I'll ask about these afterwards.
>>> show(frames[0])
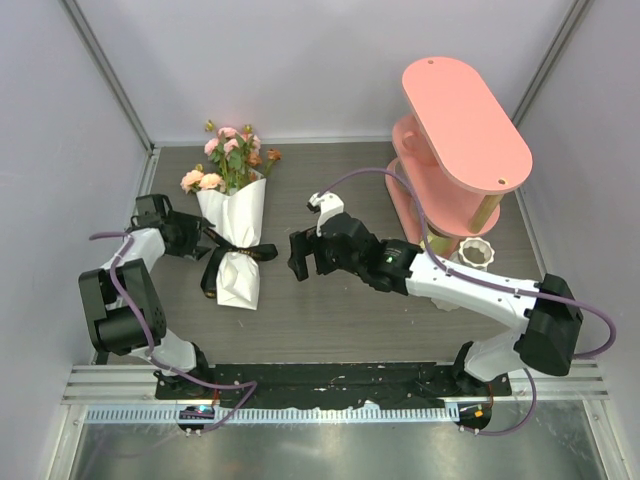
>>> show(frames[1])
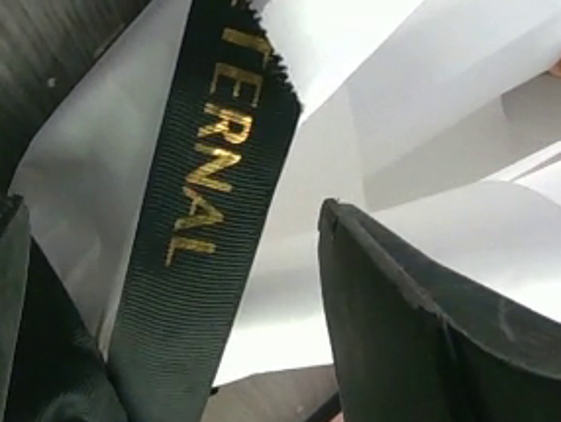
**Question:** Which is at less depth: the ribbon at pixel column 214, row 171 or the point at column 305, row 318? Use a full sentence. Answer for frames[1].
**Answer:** Comparing the ribbon at pixel column 214, row 171 with the point at column 305, row 318, the nearer to the camera is the ribbon at pixel column 214, row 171.

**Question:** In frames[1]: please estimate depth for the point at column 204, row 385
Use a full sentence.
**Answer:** From where the picture was taken, the point at column 204, row 385 is about 174mm away.

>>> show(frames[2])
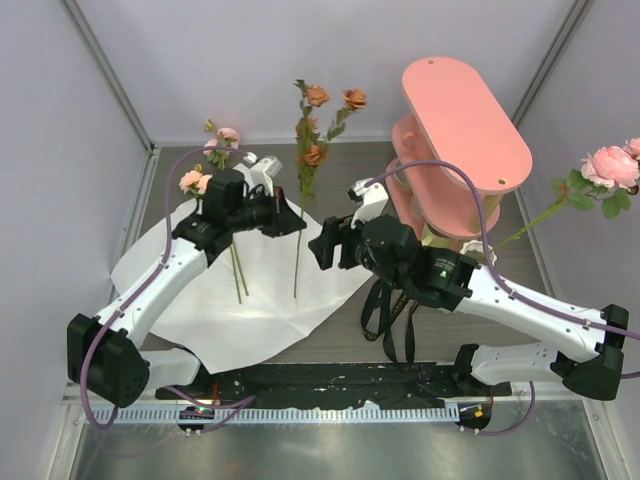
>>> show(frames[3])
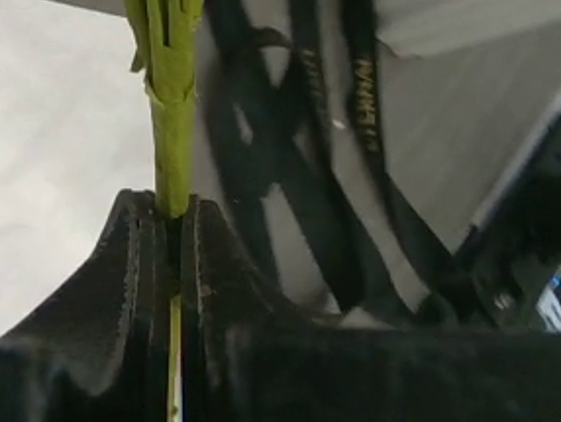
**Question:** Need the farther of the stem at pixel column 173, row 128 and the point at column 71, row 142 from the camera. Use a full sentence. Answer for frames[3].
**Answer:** Depth comparison of the stem at pixel column 173, row 128 and the point at column 71, row 142: the farther is the point at column 71, row 142.

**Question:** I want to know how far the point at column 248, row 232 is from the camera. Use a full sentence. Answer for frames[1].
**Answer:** The point at column 248, row 232 has a depth from the camera of 158mm.

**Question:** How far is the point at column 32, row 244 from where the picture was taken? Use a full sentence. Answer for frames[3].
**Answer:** From the lens, the point at column 32, row 244 is about 354mm away.

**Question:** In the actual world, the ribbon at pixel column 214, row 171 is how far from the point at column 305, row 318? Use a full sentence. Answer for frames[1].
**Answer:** The distance separating the ribbon at pixel column 214, row 171 and the point at column 305, row 318 is roughly 46mm.

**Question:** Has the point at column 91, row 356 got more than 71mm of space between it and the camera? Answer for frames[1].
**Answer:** yep

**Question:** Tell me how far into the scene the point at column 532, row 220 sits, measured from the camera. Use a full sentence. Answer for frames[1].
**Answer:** Along the camera's viewing axis, the point at column 532, row 220 is 178mm out.

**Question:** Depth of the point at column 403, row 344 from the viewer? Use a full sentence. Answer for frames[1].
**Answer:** The point at column 403, row 344 appears at a camera distance of 98mm.

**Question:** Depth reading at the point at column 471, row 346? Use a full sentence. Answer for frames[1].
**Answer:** Looking through the camera, the point at column 471, row 346 is about 80mm away.

